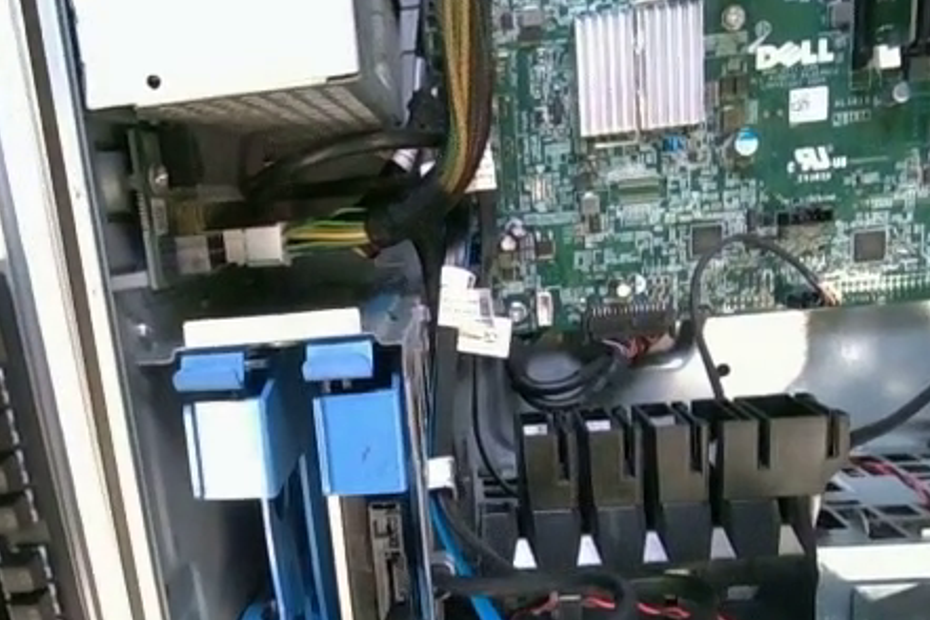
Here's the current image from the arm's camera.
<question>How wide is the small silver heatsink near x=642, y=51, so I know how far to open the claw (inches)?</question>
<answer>1.7 inches.</answer>
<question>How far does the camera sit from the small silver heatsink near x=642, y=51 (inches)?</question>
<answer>11.6 inches.</answer>
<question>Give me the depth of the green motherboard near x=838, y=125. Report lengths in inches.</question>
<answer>11.8 inches.</answer>
